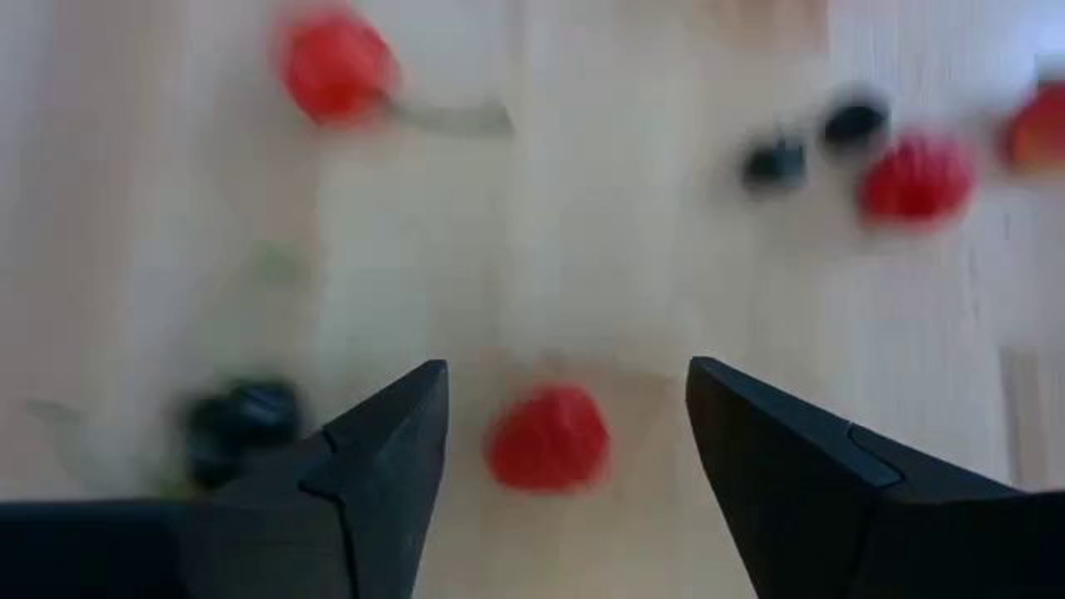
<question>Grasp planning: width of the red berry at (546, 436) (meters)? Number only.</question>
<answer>0.029</answer>
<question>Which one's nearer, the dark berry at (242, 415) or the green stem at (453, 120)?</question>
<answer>dark berry</answer>
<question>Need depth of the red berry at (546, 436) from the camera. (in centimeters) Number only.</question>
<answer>11.8</answer>
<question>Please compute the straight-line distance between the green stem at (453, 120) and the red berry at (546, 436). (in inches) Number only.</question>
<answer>3.3</answer>
